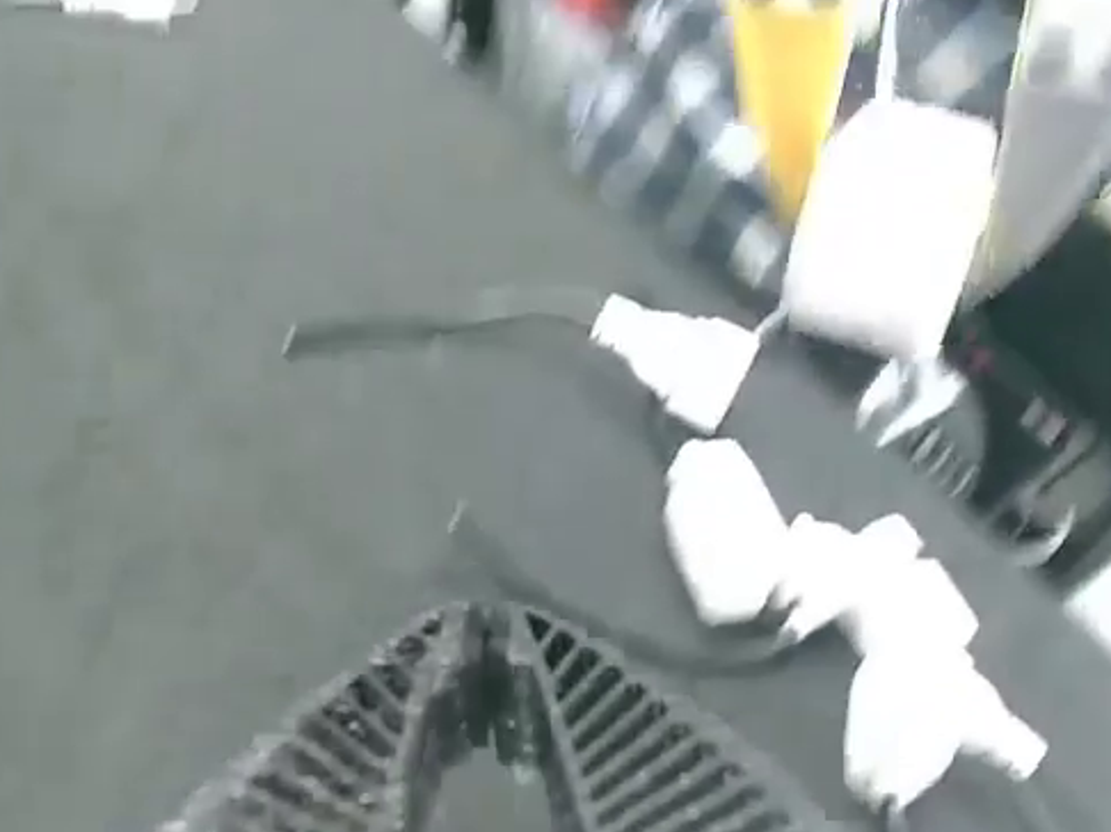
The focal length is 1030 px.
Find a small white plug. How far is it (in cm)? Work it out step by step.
Position in the image: (691, 360)
Edges: (597, 317), (738, 388)
Size in the image = sqrt((738 - 597)^2 + (388 - 317)^2) = 158 px
Actual size ≈ 6.2 cm
Depth = focal length * actual size / size in the image = 1030 * 6.2 / 158 = 40.4 cm
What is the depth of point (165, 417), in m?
0.270
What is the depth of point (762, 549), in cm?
32.3
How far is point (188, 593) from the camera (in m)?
0.239
